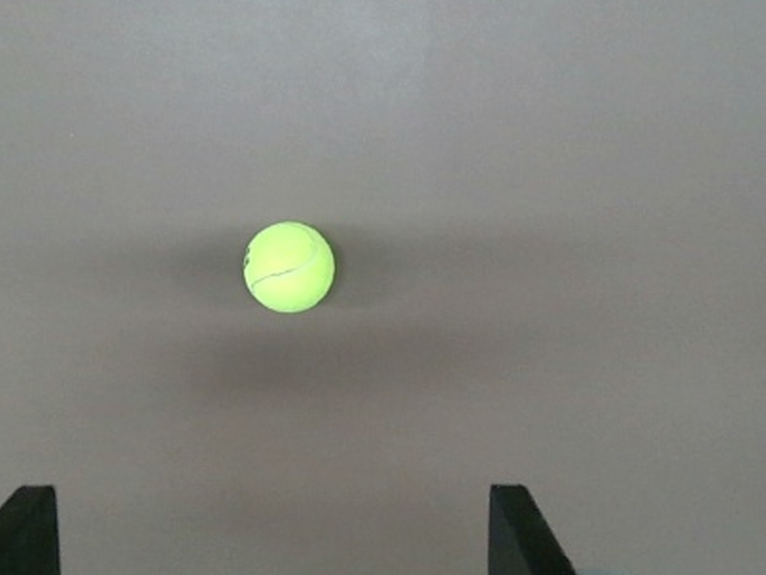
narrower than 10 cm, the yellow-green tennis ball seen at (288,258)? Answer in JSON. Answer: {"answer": true}
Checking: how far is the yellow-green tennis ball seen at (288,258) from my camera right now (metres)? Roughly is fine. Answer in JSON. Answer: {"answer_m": 0.50}
